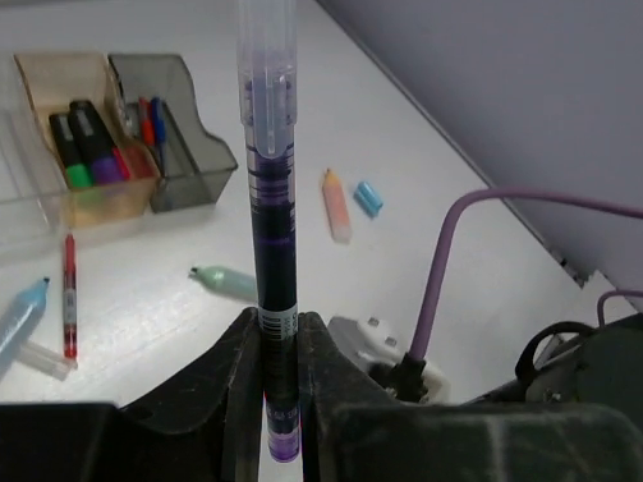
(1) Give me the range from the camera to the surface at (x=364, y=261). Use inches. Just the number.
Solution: 23.3
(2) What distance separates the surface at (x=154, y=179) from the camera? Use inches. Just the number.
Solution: 17.5
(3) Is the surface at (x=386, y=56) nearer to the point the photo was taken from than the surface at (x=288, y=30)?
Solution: No.
